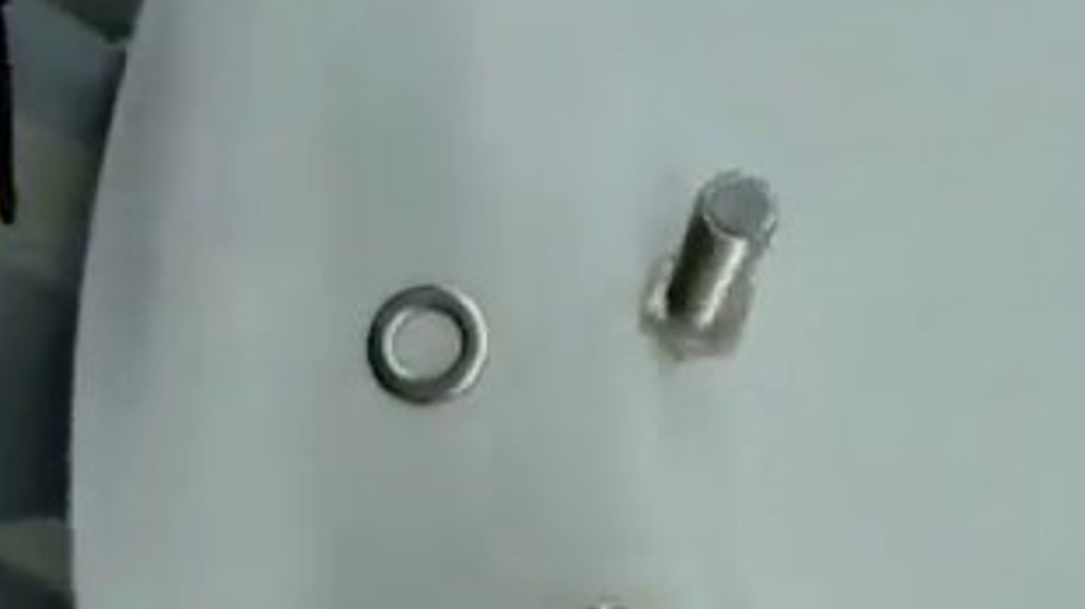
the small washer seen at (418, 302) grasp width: 3.5 centimeters
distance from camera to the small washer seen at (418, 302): 22.1 centimeters
